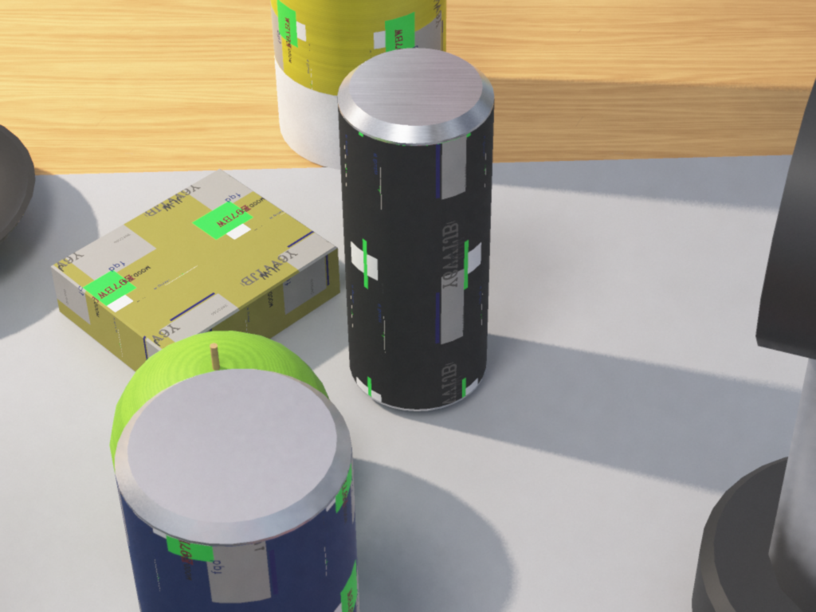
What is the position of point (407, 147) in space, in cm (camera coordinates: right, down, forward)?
(0.0, -5.2, 57.0)

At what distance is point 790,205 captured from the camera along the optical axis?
1.445 feet

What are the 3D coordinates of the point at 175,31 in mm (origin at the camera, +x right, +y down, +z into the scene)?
(-114, -134, 852)

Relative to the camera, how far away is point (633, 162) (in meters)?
0.770

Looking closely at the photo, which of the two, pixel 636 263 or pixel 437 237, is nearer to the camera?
pixel 437 237

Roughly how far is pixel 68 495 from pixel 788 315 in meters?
0.292

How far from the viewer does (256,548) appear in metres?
0.464

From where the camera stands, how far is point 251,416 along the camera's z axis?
490 millimetres

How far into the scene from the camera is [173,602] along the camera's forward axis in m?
0.486

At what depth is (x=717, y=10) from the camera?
861 mm

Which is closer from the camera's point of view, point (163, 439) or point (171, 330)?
point (163, 439)

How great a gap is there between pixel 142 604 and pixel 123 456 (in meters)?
0.053

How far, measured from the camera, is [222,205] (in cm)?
71.1

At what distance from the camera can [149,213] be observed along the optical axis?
707mm

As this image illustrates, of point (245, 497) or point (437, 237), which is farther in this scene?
point (437, 237)

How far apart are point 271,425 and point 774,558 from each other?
0.176 m

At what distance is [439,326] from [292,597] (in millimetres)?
166
